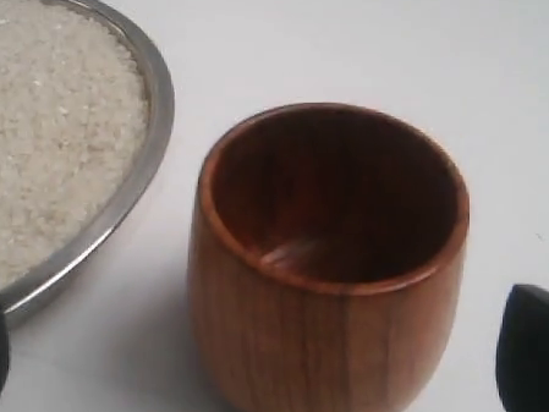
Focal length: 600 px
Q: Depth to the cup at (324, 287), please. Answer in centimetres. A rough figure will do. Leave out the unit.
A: 13
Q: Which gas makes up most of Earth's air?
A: nitrogen
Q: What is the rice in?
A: a round metal container
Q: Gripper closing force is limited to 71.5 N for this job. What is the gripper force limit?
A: 71.5 N
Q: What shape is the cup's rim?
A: round
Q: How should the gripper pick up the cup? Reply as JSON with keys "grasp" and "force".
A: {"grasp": "close around the outer sides, keeping it upright", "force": "gentle but firm"}
